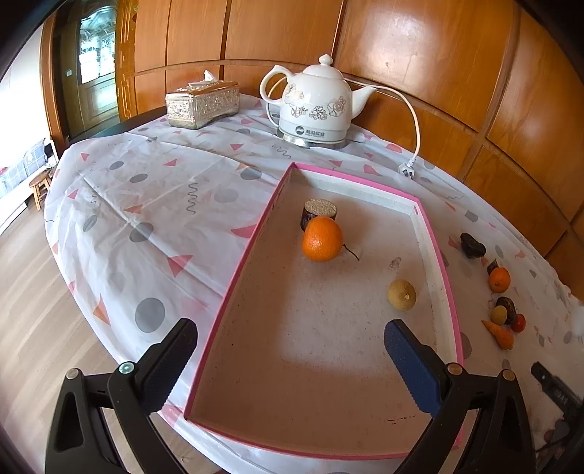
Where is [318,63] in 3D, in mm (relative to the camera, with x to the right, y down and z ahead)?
(70, -478, 407)

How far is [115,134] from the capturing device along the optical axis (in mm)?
413

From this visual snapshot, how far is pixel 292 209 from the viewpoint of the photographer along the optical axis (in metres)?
0.26

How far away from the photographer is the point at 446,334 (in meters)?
0.15

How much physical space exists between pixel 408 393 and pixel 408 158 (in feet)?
1.55

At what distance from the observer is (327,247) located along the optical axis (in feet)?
0.61

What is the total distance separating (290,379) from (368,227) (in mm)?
191

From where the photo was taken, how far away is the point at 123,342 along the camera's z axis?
5.96 inches

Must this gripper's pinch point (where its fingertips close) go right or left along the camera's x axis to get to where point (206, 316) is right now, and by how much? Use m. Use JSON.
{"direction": "left", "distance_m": 0.065}

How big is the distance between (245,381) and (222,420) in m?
0.03

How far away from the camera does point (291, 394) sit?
131 mm

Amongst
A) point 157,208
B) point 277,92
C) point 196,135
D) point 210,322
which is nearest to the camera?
point 210,322

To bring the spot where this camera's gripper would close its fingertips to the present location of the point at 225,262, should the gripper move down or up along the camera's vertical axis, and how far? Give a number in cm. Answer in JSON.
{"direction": "up", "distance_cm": 2.7}

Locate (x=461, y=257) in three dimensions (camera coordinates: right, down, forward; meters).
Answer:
(0.253, 0.005, 0.262)

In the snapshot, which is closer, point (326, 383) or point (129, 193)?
point (326, 383)

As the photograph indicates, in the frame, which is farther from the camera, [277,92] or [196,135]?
[277,92]

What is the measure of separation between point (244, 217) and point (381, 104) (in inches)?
17.09

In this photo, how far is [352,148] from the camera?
42.8cm

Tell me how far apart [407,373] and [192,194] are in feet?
0.94

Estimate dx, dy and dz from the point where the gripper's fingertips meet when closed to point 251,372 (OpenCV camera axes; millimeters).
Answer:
(-27, 47, 7)

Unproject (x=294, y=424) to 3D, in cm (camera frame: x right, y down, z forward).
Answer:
(0.3, 11.2, 11.7)

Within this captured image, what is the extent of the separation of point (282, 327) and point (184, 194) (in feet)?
0.69

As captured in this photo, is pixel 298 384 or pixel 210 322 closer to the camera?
pixel 298 384

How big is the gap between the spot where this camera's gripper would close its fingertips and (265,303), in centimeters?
4.9

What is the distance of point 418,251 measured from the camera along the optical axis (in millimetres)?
243

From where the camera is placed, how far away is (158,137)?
15.45 inches

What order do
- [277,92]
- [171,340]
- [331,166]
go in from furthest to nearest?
[277,92], [331,166], [171,340]
